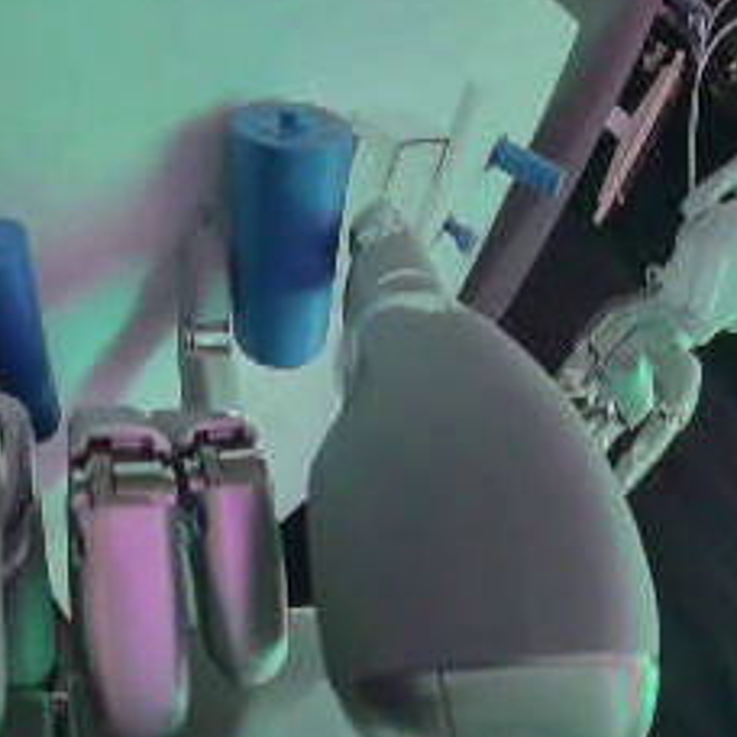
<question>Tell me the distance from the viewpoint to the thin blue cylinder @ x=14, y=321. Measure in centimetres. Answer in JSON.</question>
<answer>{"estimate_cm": 6.9}</answer>
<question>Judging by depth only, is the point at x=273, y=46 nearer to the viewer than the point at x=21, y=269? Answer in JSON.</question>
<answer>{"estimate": false}</answer>
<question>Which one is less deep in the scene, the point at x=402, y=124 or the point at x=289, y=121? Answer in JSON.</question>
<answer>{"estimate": "point at x=289, y=121"}</answer>
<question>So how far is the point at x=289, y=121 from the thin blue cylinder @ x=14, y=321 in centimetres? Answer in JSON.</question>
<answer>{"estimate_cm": 8.0}</answer>
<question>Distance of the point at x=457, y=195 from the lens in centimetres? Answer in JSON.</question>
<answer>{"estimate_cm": 24.8}</answer>
